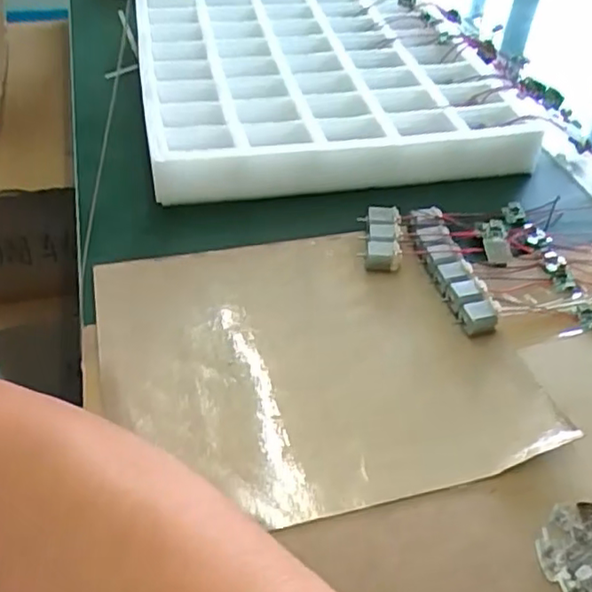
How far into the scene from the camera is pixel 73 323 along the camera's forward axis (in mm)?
1164

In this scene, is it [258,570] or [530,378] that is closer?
[258,570]

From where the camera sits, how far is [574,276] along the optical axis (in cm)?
43.2

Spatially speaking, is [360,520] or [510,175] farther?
[510,175]

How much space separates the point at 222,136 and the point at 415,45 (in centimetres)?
24.4

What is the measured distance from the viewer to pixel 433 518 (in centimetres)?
30.8

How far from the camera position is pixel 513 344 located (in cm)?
38.7

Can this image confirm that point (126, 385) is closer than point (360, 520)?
No

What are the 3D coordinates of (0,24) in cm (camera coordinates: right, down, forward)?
(-50.7, -46.6, 111.2)

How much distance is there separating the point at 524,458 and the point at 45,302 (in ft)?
3.234

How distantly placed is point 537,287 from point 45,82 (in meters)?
1.083

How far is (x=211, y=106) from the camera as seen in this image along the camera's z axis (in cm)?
51.6

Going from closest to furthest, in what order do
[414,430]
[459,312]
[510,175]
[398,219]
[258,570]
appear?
[258,570], [414,430], [459,312], [398,219], [510,175]

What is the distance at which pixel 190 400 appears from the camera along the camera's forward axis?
0.351 meters

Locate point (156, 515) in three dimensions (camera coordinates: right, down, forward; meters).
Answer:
(-0.050, 0.079, 0.230)

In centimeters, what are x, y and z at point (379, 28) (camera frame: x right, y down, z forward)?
(8.5, -27.2, 65.4)

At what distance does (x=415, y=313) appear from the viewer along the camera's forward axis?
0.408 metres

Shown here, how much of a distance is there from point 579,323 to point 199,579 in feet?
0.983

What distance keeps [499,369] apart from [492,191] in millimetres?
212

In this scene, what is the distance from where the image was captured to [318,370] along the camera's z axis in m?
0.375

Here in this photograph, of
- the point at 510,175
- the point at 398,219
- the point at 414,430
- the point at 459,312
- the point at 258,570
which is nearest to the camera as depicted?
the point at 258,570

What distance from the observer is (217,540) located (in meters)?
0.223

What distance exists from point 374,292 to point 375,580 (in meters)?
0.194
